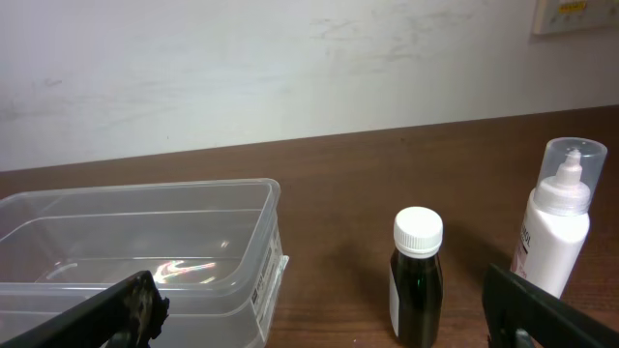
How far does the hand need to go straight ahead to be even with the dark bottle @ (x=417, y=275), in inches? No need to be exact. 3 inches
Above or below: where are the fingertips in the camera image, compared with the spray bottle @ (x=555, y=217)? Below
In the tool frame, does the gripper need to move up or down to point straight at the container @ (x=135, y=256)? Down
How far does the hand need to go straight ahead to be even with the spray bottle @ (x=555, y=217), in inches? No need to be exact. 4 inches
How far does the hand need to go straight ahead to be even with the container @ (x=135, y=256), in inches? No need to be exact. 9 inches
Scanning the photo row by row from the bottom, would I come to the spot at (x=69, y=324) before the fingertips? Yes
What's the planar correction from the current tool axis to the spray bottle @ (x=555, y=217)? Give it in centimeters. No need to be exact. Right 16 centimeters, then down 4 centimeters
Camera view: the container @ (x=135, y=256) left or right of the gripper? Left
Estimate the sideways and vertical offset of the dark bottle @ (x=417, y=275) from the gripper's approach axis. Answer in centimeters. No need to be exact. Right 7 centimeters, then down 7 centimeters
